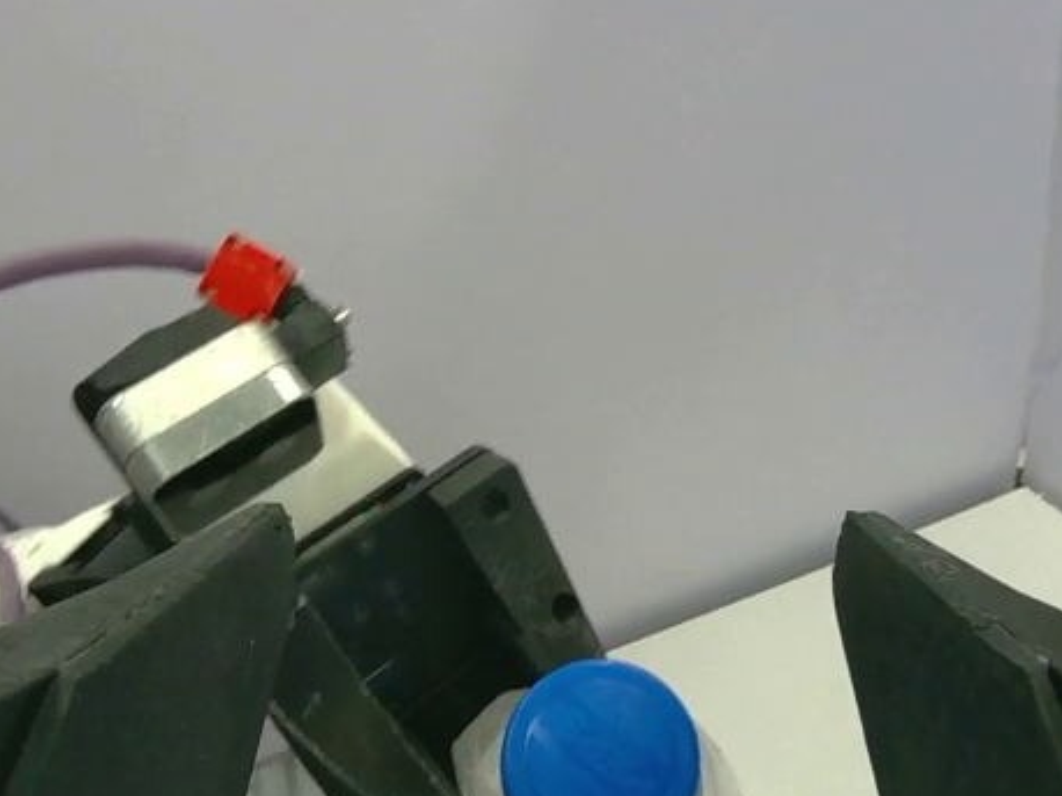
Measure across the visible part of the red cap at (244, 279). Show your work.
Physical size ≈ 1.9 cm
Opposite edges: (213, 261), (279, 299)
Apparent size = sqrt((279 - 213)^2 + (299 - 261)^2) = 76 px
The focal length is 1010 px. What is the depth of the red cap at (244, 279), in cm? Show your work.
Distance from the camera = focal length * physical size / apparent size = 1010 * 1.9 / 76 = 25.2 cm
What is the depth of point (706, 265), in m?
0.81
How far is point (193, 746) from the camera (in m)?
0.11
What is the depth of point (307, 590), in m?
0.24
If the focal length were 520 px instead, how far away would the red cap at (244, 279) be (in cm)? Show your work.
Distance from the camera = focal length * physical size / apparent size = 520 * 1.9 / 76 = 13.0 cm
